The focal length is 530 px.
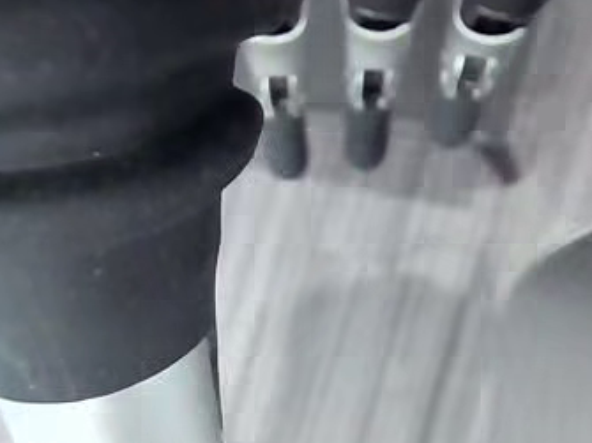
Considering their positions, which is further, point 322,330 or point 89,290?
point 322,330

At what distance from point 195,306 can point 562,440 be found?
3.34 inches

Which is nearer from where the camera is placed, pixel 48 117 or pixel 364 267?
pixel 48 117

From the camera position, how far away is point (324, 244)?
0.715 metres

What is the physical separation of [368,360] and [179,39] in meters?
0.627

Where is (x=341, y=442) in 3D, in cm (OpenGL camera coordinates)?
(5.5, -26.5, -63.0)

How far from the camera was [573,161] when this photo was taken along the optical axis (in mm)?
570

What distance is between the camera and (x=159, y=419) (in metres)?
0.075

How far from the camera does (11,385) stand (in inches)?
2.70

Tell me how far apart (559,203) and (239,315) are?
444 mm

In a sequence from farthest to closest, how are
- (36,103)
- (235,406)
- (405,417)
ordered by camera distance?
1. (235,406)
2. (405,417)
3. (36,103)

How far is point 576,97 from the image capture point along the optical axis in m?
0.584

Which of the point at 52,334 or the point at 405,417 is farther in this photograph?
the point at 405,417

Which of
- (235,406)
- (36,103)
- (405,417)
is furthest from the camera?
(235,406)

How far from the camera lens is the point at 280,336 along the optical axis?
71.3 cm

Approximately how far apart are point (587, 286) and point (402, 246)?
54.9 centimetres

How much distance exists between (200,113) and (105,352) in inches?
1.23

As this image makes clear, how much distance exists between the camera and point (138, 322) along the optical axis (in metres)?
0.067

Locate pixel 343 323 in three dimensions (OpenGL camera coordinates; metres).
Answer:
(0.060, -0.131, -0.672)

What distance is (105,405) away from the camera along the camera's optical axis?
71 mm

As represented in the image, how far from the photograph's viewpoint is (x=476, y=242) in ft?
1.994

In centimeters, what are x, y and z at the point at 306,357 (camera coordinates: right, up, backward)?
(1.4, -17.6, -68.6)

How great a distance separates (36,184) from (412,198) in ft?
2.076
